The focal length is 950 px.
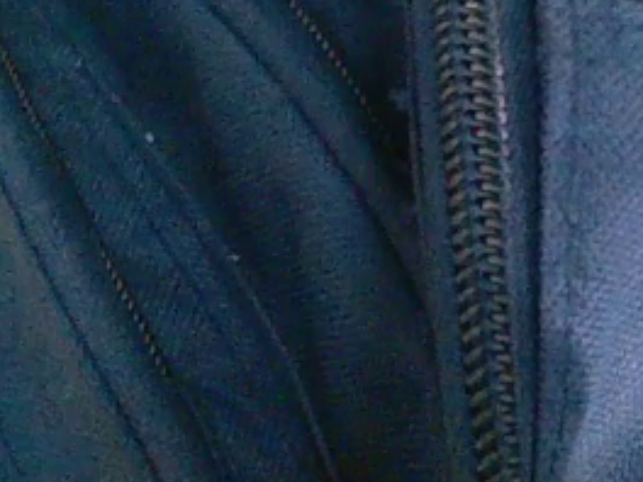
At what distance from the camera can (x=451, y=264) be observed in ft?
0.27

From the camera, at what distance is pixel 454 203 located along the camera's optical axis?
0.08m

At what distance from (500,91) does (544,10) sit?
1.2 cm

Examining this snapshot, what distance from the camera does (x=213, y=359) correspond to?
0.447 ft

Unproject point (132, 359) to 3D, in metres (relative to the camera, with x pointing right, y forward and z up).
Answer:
(-0.025, 0.138, -0.016)

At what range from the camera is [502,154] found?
0.278ft

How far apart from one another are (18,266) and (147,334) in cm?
2.3

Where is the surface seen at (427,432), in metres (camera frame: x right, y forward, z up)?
(0.013, 0.117, -0.024)

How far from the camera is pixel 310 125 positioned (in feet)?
0.43

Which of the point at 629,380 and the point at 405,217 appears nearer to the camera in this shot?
the point at 629,380

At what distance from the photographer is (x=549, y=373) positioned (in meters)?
0.09

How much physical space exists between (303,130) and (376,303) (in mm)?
26

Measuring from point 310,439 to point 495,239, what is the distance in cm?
5.6

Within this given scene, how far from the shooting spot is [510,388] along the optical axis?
7.9 centimetres

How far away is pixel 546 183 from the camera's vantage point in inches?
3.46

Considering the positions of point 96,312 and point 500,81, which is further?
point 96,312

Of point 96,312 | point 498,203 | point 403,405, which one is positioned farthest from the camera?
point 96,312

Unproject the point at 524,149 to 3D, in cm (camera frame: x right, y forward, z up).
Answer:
(1.9, 8.8, 0.9)

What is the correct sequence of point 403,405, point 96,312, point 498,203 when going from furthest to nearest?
point 96,312
point 403,405
point 498,203

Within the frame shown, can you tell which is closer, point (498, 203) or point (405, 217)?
point (498, 203)

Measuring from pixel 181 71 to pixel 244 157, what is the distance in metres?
0.02

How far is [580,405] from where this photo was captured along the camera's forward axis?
0.286 ft

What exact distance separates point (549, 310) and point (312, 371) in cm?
4.9
